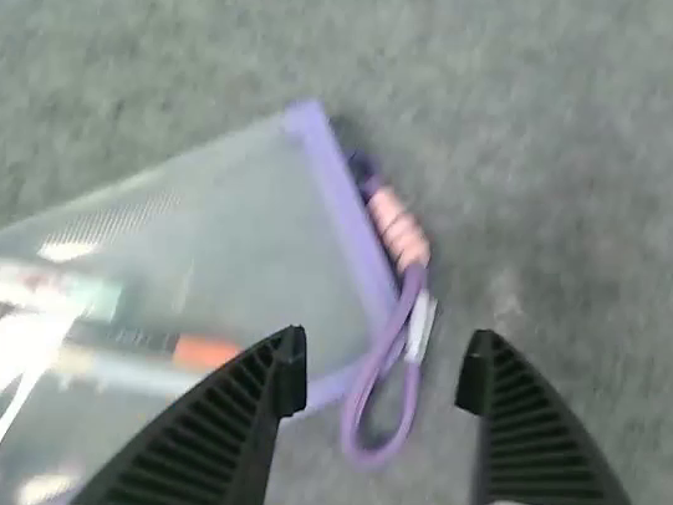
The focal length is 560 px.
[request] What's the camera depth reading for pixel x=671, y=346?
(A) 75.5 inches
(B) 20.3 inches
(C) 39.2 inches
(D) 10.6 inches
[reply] (D) 10.6 inches
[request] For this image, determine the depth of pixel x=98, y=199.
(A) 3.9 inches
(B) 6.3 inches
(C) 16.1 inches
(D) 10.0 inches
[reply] (D) 10.0 inches
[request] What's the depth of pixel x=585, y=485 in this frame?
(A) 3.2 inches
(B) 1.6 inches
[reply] (A) 3.2 inches
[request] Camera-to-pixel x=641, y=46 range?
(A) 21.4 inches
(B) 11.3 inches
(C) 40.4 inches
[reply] (B) 11.3 inches
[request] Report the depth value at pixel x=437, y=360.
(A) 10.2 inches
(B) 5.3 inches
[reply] (A) 10.2 inches
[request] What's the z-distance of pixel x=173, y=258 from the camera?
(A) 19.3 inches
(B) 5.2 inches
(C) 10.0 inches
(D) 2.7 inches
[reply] (C) 10.0 inches
